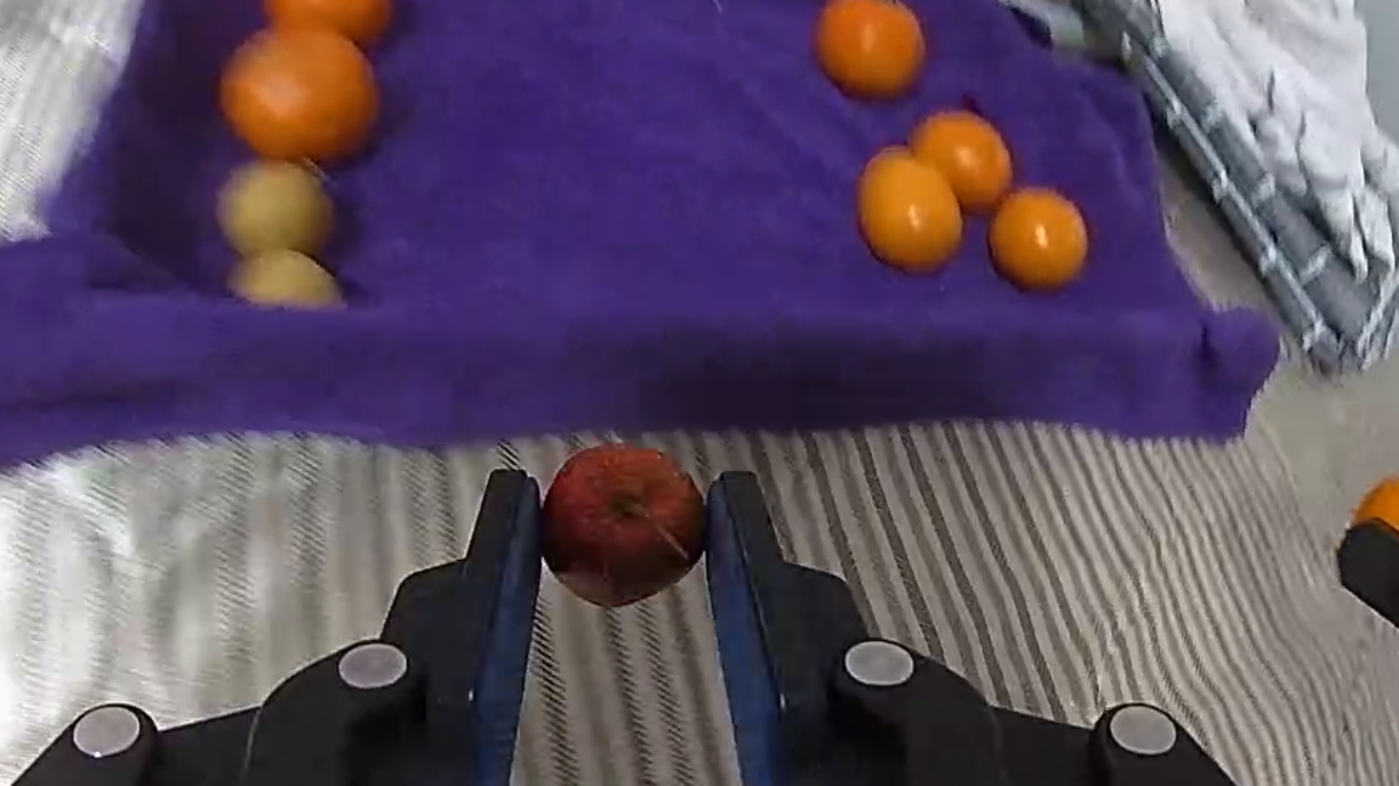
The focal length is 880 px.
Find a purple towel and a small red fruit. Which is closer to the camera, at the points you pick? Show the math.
Purple towel: pixel (599, 206), depth ≈ 25.4 cm
Small red fruit: pixel (622, 523), depth ≈ 11.1 cm
Depths: 11.1 < 25.4
Closer to the camera: small red fruit
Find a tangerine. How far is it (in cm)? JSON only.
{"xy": [295, 90], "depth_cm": 21.7}
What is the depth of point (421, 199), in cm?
23.9
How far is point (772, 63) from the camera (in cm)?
32.4
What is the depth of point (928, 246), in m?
0.255
